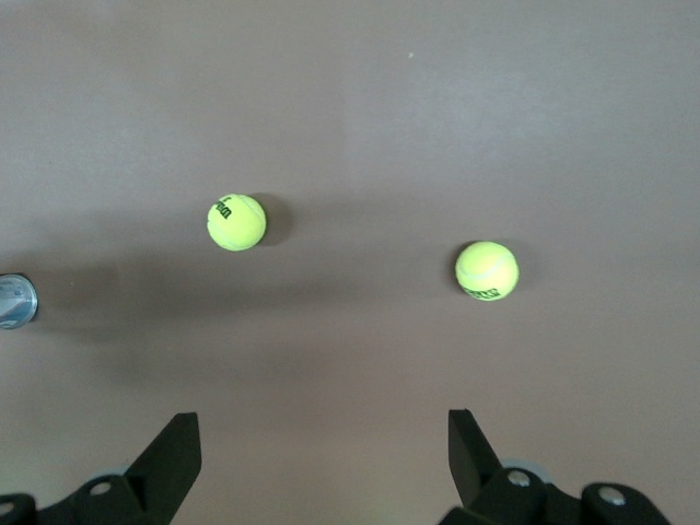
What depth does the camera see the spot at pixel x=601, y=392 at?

about 54.7 centimetres

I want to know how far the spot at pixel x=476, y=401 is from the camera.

about 57.1 centimetres

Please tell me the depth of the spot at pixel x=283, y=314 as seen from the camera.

about 56.9 centimetres

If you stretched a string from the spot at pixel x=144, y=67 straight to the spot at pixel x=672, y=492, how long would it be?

about 88.0 centimetres

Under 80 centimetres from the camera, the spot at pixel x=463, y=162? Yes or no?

yes

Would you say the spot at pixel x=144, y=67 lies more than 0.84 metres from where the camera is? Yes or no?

no

